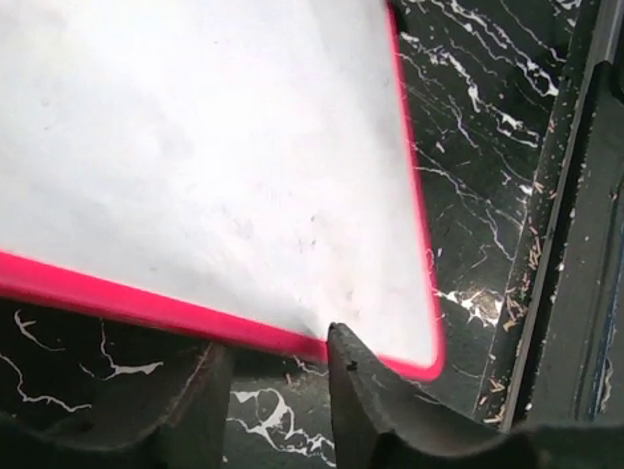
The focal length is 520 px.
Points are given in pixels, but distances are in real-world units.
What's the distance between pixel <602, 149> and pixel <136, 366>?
42.8 centimetres.
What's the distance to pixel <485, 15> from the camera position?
43.6 centimetres.
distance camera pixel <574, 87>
47.4 centimetres.
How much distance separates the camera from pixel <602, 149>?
46.8 centimetres.
